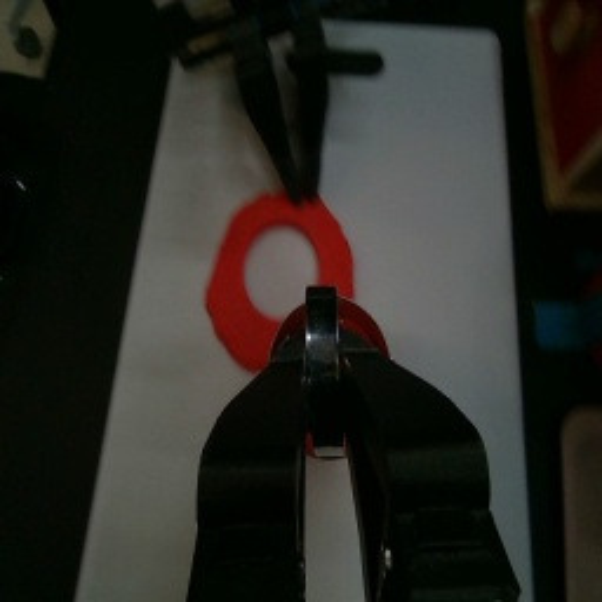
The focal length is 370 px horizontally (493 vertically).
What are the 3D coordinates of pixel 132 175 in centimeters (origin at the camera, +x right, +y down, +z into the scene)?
(-13.2, -7.2, 28.6)

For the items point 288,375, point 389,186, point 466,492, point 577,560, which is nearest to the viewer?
point 466,492

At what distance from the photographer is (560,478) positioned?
226mm

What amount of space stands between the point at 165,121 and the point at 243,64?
98 mm

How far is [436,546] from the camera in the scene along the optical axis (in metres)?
0.067

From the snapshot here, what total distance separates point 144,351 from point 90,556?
95 mm

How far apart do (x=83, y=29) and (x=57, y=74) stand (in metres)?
0.041

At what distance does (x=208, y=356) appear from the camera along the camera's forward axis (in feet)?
0.812

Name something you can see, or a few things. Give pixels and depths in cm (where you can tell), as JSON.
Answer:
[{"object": "board", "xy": [447, 215], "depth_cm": 27.4}, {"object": "ring", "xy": [288, 271]}]

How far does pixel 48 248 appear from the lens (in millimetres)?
270

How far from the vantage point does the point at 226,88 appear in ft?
1.006

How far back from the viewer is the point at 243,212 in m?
0.274

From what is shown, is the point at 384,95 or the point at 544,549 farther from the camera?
the point at 384,95

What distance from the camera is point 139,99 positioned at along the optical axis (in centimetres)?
30.5

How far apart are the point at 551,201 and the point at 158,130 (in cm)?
30.4

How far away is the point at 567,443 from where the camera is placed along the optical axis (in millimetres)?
229

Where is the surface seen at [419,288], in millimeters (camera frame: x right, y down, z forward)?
(82, -6, 259)

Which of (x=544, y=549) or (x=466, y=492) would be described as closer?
(x=466, y=492)
